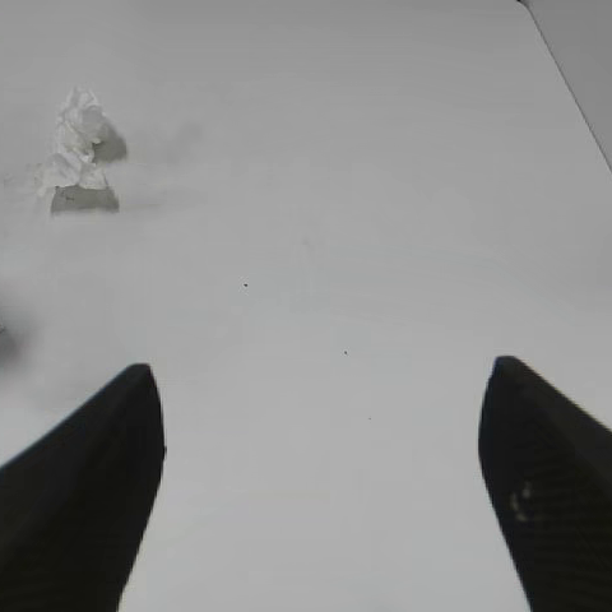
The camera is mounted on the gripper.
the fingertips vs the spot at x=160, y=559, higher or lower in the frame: Higher.
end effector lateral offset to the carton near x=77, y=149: Left: 17.7 cm.
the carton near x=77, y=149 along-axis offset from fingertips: 36.7 cm.
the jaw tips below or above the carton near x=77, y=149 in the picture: Below.
